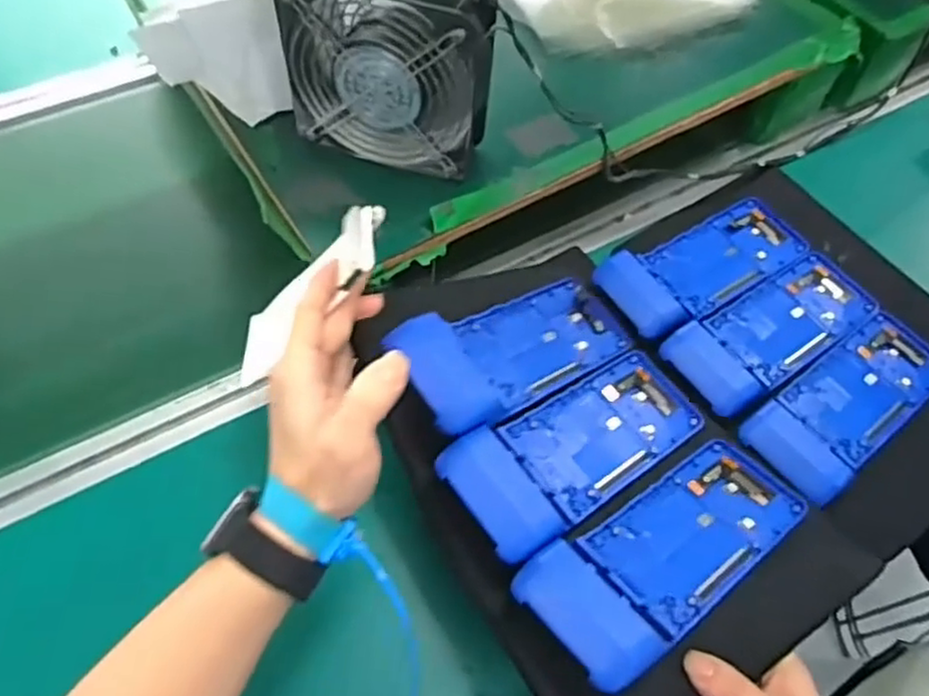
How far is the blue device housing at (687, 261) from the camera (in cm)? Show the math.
Endpoints: (617, 307), (783, 224)
Physical span ~ 17.7 cm
Span in the image = sqrt((783 - 617)**2 + (307 - 224)**2) = 186 px
Focal length ~ 700 px
Depth = focal length * physical span / span in the image = 700 * 17.7 / 186 = 66.6 cm
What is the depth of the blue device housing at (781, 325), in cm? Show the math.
Endpoints: (691, 385), (846, 277)
Physical span ~ 16.5 cm
Span in the image = sqrt((846 - 691)**2 + (385 - 277)**2) = 189 px
Depth = focal length * physical span / span in the image = 700 * 16.5 / 189 = 61.1 cm
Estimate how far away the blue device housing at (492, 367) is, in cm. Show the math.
Endpoints: (417, 393), (594, 296)
Physical span ~ 15.0 cm
Span in the image = sqrt((594 - 417)**2 + (393 - 296)**2) = 202 px
Depth = focal length * physical span / span in the image = 700 * 15.0 / 202 = 52.0 cm
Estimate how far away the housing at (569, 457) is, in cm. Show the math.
Endpoints: (471, 515), (662, 373)
Physical span ~ 16.6 cm
Span in the image = sqrt((662 - 471)**2 + (515 - 373)**2) = 238 px
Depth = focal length * physical span / span in the image = 700 * 16.6 / 238 = 48.8 cm
